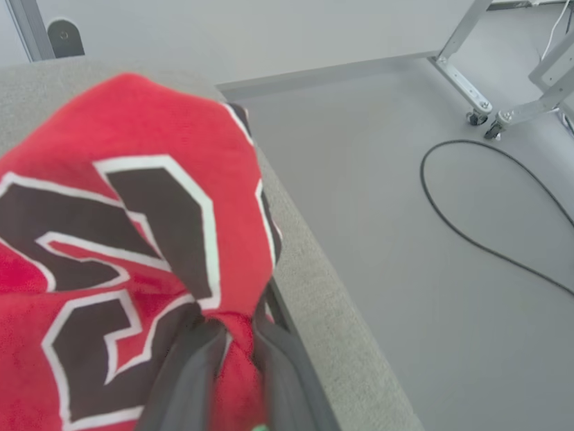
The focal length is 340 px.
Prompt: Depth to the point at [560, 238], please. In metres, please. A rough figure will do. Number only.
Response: 0.71

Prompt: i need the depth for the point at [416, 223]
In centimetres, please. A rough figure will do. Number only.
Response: 67

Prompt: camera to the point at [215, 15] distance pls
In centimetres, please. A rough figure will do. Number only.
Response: 52

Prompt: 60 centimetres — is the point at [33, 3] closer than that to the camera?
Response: Yep

